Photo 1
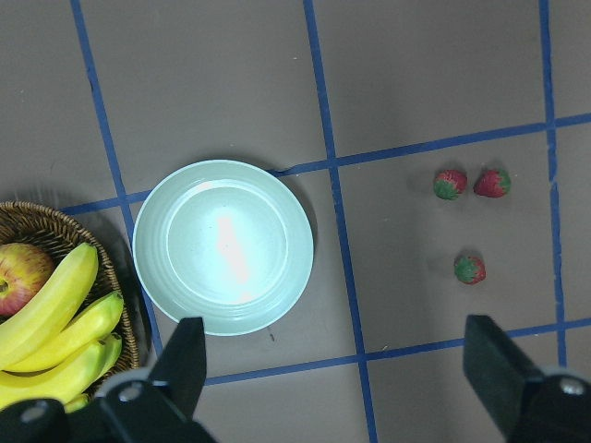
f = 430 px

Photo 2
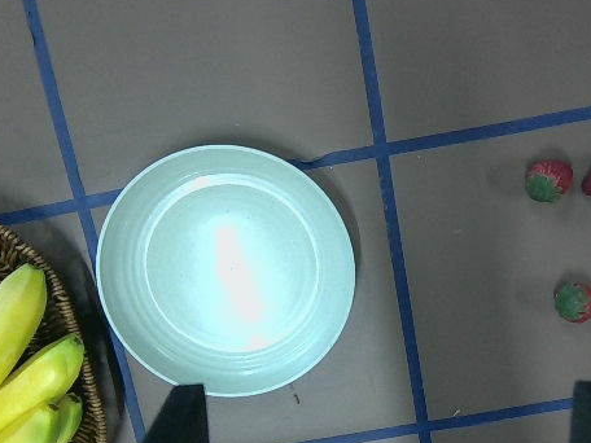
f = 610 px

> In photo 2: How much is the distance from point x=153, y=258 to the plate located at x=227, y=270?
5.8 centimeters.
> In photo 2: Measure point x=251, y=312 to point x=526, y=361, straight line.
23.1 centimeters.
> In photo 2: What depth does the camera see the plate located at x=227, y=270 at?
48.2 centimeters.
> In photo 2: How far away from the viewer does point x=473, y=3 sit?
44.3 centimeters.
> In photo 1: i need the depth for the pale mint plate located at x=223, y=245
48.5 centimeters.
